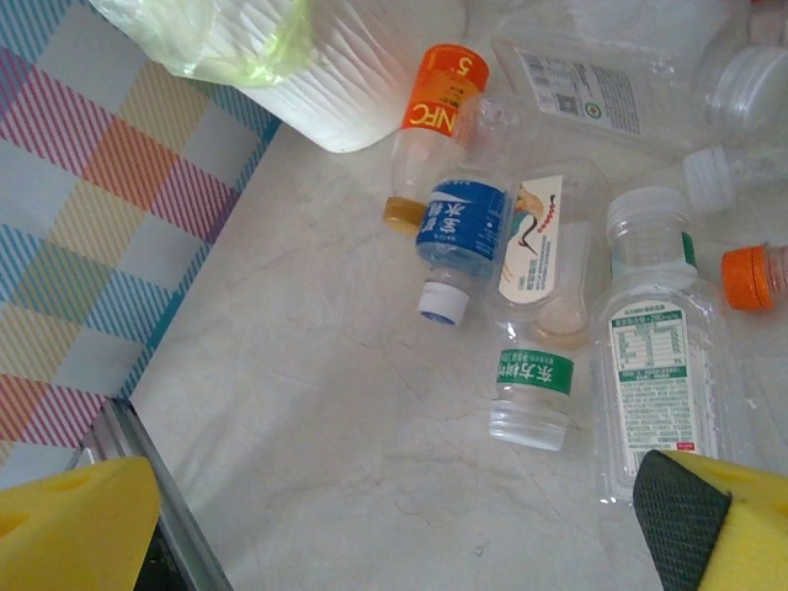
Estimate the camera's range to the taller bottle at pixel column 452, row 73. Answer: 379 millimeters.
Which is closer to the camera if you compare the white label at pixel column 532, row 246 and the orange-labelled bottle at pixel column 756, row 270? Answer: The orange-labelled bottle.
Would the white label at pixel column 532, row 246 make it through a 56 millimeters-wide passage? Return a boolean. Answer: True
